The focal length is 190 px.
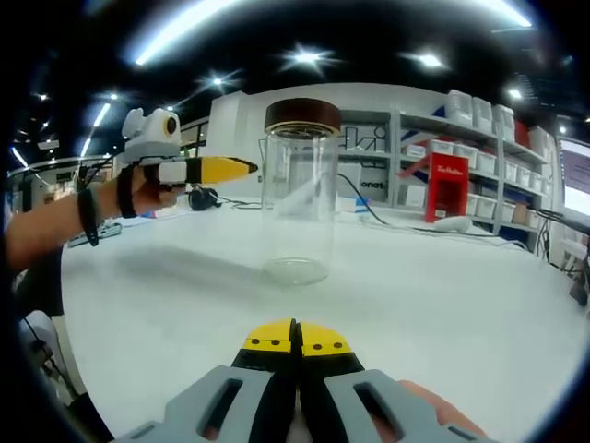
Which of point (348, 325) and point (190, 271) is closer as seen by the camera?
point (348, 325)

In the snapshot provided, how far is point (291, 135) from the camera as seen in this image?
16.3 centimetres

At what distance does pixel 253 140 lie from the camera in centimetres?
294.6

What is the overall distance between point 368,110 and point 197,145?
146.63 inches

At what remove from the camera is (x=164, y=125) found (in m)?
0.170

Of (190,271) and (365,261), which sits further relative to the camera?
(365,261)

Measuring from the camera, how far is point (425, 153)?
1706 millimetres

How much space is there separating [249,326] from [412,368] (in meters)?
0.113

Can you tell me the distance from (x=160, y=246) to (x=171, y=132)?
0.184m

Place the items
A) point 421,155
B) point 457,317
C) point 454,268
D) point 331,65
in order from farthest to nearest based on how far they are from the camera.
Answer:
1. point 331,65
2. point 421,155
3. point 454,268
4. point 457,317

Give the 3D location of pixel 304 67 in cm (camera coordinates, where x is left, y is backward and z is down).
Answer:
(-0.8, -215.7, -234.9)

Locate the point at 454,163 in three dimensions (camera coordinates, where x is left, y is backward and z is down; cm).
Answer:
(-54.2, -51.8, -22.9)

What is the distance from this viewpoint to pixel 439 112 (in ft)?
6.404

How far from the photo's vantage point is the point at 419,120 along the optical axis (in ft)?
5.788

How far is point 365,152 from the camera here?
1938mm

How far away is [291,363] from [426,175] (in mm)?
2793

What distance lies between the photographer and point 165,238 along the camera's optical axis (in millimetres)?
301

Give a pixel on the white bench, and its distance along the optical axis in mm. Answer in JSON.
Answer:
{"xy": [442, 285], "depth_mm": 175}
